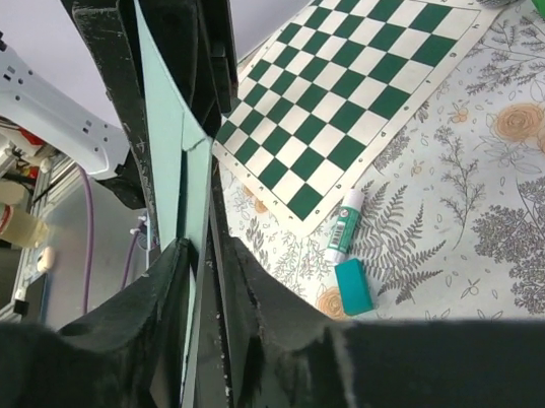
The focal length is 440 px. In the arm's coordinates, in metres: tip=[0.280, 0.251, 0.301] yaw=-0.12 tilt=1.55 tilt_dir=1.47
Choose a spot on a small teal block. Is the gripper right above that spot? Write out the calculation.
Small teal block: at (349, 270)
Going straight down, the gripper lands at: (478, 395)
Error right in the picture ≈ -0.071 m
Error up in the picture ≈ 0.123 m
Picture right, in the arm's axes = (cos(yaw), sin(yaw)) = (cos(-0.12), sin(-0.12)) = (0.993, -0.120)
Picture up, in the arm's axes = (-sin(yaw), cos(yaw)) = (0.120, 0.993)
Move = error right * picture right + error up * picture up = -0.071 * (0.993, -0.120) + 0.123 * (0.120, 0.993) = (-0.056, 0.131) m
Goal = tip + move = (0.280, 0.251) + (-0.056, 0.131) = (0.224, 0.382) m
Length of the move = sqrt((-0.056)^2 + 0.131^2) = 0.142 m
Lined up (within 0.02 m)? 0.142 >= 0.02, so no
